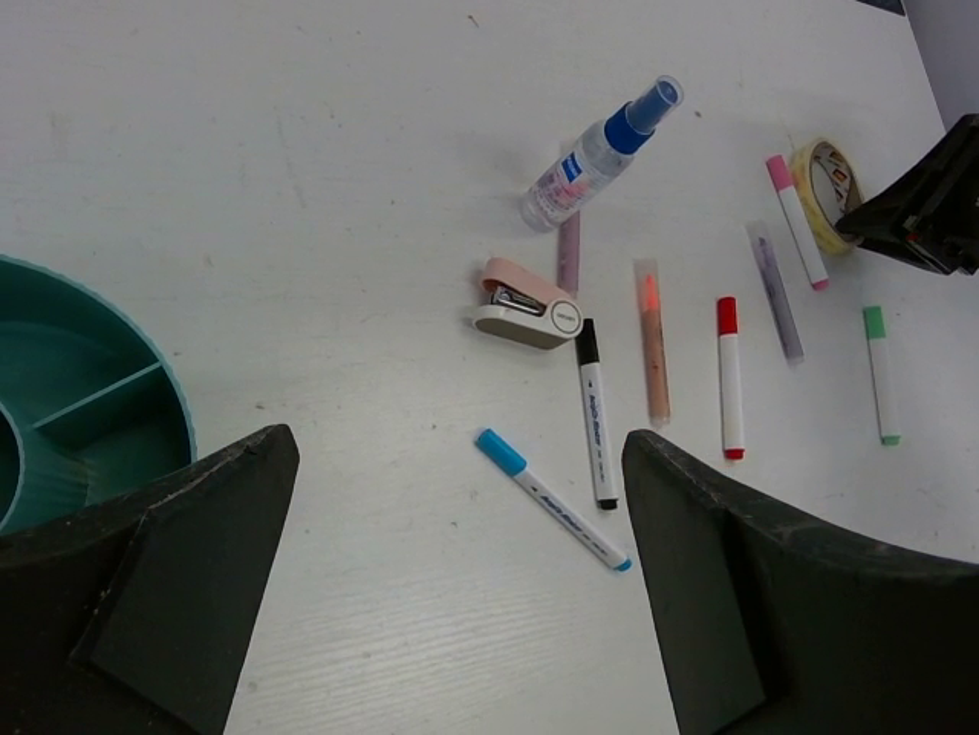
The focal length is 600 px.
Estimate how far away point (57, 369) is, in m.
0.266
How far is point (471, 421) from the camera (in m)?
0.352
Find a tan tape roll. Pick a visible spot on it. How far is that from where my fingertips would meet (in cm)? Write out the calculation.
Where the fingertips would meet: pixel (456, 441), depth ~ 14.9 cm
Tan tape roll: pixel (823, 205), depth ~ 52.8 cm
Ahead = object depth - fingertip depth = 52.8 - 14.9 = 37.9 cm
Right of the fingertips ~ 31.2 cm
Down from the fingertips ~ -16.5 cm
Distance = sqrt(ahead**2 + right**2 + down**2) = sqrt(37.9**2 + 31.2**2 + (-16.5)**2) = 51.8 cm
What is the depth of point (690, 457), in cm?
12.0
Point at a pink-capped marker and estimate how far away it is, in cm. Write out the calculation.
Location: (780, 172)
Edge pixels: (773, 156), (823, 288)
Size in pixels = sqrt((823 - 773)**2 + (288 - 156)**2) = 141 px
Physical size ~ 12.2 cm
Depth = focal length * physical size / size in pixels = 600 * 12.2 / 141 = 51.9 cm
